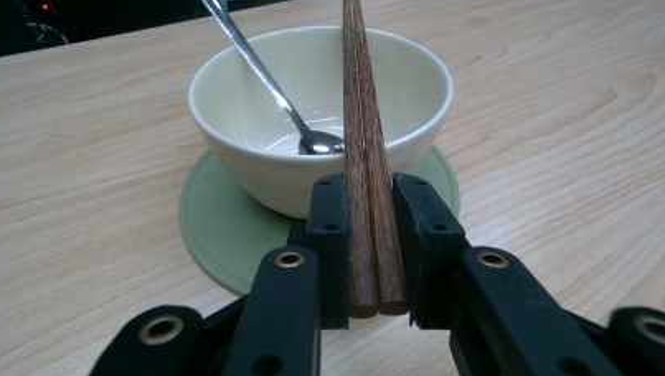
Q: Camera-to-surface at (x=218, y=104) range, in inches? Leave out the unit.
A: 7.2
Q: Tell me the distance between the surface at (x=484, y=185) and the surface at (x=573, y=324). Measure in inches. Leave out the unit.
A: 6.7
Q: Estimate the real-world distance between the surface at (x=218, y=104) and the surface at (x=86, y=264). Measure in inches. Leave out the unit.
A: 4.1
Q: Is it the case that the surface at (x=484, y=185) lies farther from the camera than the surface at (x=86, y=264)? Reply YES or NO.
A: YES
Q: between the surface at (x=573, y=324) and the surface at (x=99, y=329) which is further from camera
A: surface at (x=99, y=329)
Q: Tell me the distance between the camera and the surface at (x=386, y=365). Measure in inches. Leave out the unit.
A: 5.6
Q: i need the depth for the surface at (x=443, y=172)
Measure in inches. Leave out the unit.
A: 8.5
